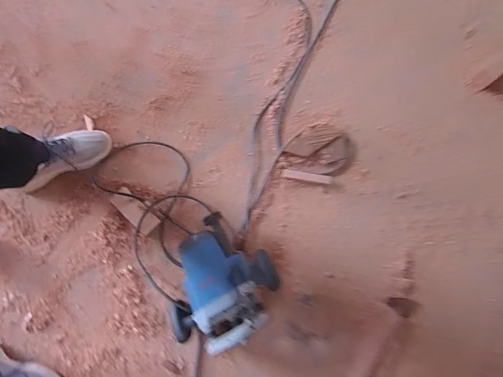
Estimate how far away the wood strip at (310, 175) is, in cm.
86.0
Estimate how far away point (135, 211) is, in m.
0.78
